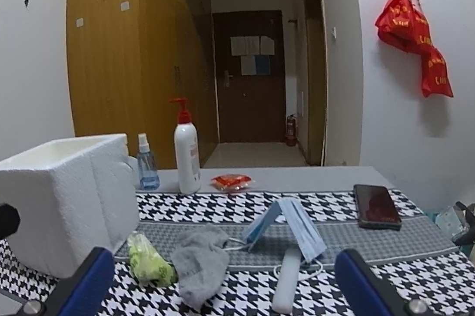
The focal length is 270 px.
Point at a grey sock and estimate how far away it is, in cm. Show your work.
Position in the image: (200, 258)
Edge pixels: (177, 273), (229, 261)
Span in pixels = √((229 − 177)² + (273 − 261)²) = 53 px
Real span ≈ 6.7 cm
Distance from the camera = focal length × real span ÷ span in pixels = 270 × 6.7 ÷ 53 = 34.1 cm
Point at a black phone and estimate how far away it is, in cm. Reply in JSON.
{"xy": [376, 208], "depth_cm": 42.4}
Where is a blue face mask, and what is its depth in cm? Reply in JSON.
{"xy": [309, 239], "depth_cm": 33.1}
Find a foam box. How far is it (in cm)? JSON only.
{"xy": [72, 192], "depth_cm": 27.0}
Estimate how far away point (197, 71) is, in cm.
286.5
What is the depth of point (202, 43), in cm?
306.2
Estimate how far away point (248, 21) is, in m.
3.53
